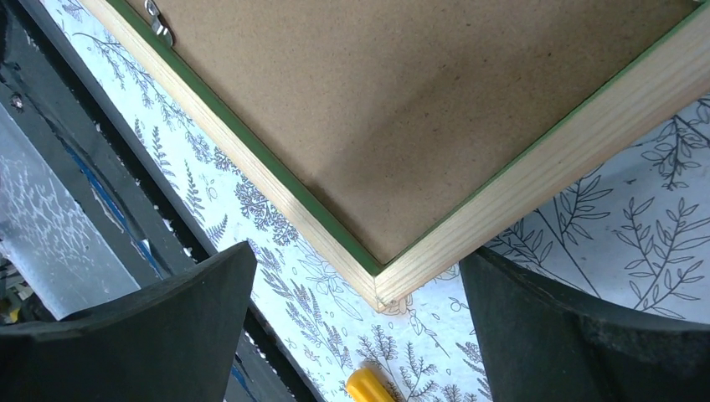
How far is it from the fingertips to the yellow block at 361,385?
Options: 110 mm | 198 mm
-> 110 mm
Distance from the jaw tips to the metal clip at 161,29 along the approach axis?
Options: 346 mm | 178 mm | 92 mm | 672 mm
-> 92 mm
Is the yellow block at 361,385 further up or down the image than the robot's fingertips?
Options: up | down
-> down
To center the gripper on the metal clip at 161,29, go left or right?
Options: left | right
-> left
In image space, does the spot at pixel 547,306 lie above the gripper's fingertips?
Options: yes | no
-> no
